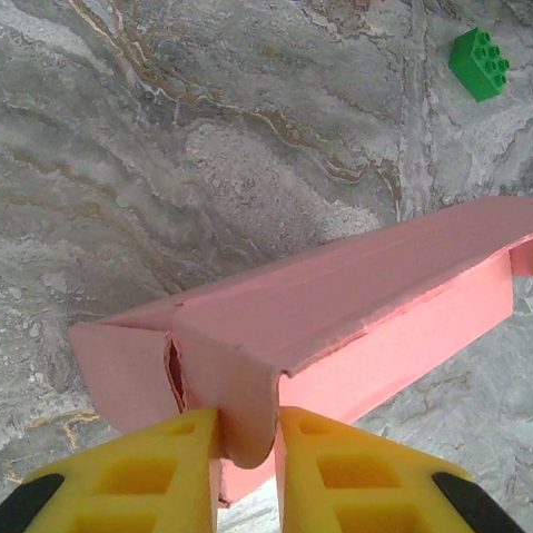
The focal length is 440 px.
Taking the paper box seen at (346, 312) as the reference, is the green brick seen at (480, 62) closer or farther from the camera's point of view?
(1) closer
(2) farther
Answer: 2
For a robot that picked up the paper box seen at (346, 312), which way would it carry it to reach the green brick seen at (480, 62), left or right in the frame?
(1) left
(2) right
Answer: 2
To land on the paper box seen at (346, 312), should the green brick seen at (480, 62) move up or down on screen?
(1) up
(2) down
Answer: 2
